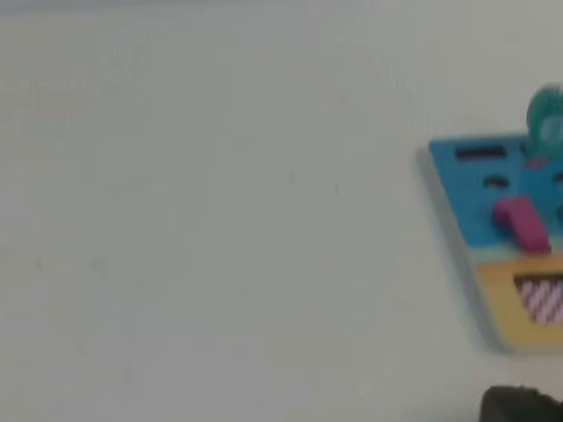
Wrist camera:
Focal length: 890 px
Locate any board and estimate the distance from the camera (inches). Don't guess: give 'unknown' if it isn't shown. -> (478, 218), 16in
